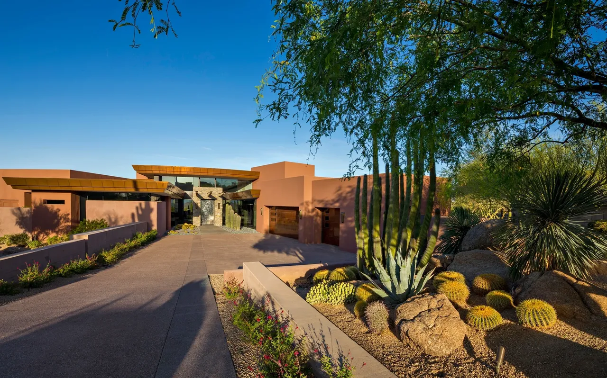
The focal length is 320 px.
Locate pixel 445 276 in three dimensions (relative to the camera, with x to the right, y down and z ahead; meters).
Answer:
(2.62, 1.61, 5.84)

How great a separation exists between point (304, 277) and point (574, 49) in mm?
7363

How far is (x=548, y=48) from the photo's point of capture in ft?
8.96

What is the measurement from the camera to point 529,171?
670 cm

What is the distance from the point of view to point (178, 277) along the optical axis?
9273 mm

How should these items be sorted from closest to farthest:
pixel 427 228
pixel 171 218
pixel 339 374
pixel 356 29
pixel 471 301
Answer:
1. pixel 339 374
2. pixel 356 29
3. pixel 471 301
4. pixel 427 228
5. pixel 171 218

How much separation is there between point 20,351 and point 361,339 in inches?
192

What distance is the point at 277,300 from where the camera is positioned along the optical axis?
5.34m

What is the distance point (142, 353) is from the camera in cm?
451

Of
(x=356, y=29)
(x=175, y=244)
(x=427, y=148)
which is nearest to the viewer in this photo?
(x=356, y=29)

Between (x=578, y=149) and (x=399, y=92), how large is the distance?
4540 mm

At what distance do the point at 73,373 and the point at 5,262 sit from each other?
561 centimetres

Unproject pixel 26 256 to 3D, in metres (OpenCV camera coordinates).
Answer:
(-7.19, 1.76, 8.21)

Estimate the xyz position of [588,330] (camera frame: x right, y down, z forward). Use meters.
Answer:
(3.58, 1.79, 3.98)

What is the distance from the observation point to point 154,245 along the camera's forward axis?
16.5m

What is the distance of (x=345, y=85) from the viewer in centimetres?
438

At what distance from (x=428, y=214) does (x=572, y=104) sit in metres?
3.27

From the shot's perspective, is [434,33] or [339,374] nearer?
[339,374]

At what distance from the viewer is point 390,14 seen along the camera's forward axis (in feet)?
13.1

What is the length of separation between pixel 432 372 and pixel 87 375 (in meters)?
4.15

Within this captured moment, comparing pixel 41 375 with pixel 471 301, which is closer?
pixel 41 375

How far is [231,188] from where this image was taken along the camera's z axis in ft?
101

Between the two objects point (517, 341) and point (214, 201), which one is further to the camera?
point (214, 201)
